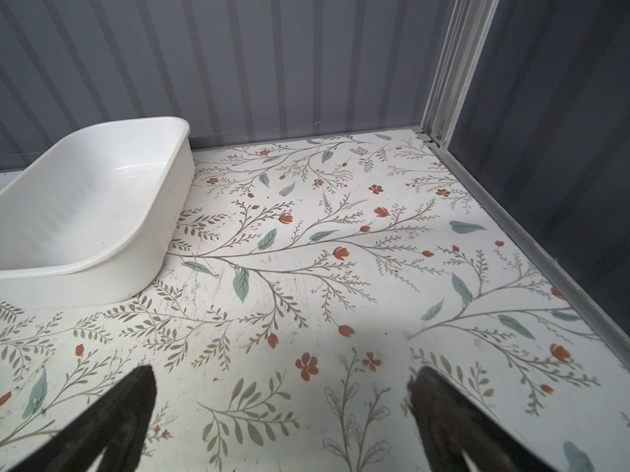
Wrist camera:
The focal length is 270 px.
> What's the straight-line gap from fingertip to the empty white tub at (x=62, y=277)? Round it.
My estimate: 19 centimeters.
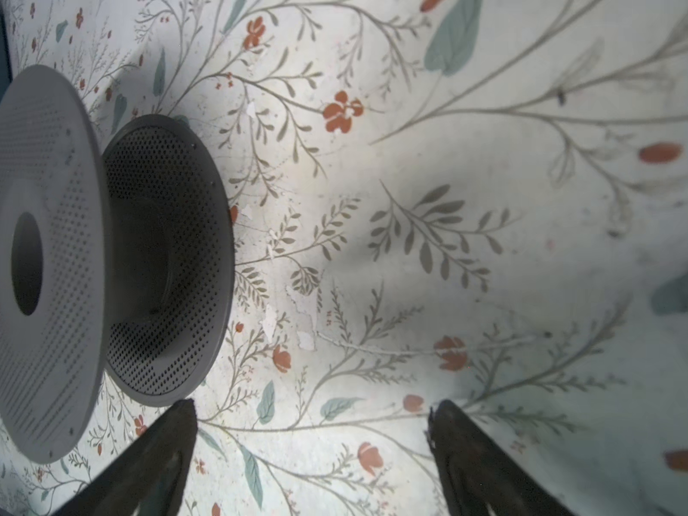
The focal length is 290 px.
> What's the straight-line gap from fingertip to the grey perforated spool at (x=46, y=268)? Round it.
My estimate: 15 centimeters.
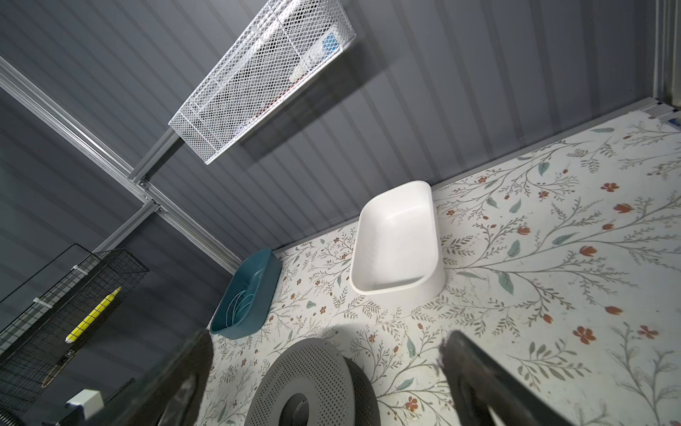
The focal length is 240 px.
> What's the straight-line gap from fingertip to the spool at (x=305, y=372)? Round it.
My estimate: 33 centimeters.
